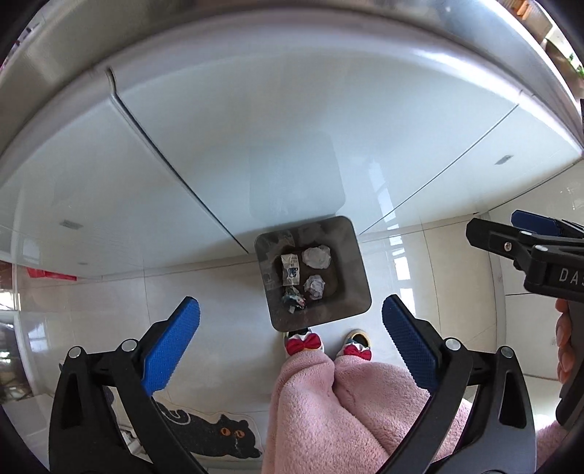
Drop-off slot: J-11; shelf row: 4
Now find how far the spot at (x=346, y=120) is from the trash bin at (x=356, y=292). [inches]
14.0

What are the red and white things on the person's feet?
Shoes

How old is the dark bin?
Can't tell from the photo.

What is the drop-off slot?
J-11

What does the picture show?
A gripper with two blue-padded fingers is above a dark bin holding some litter, on a pale tiled floor by white cabinets, with a person in pink trousers standing nearby.

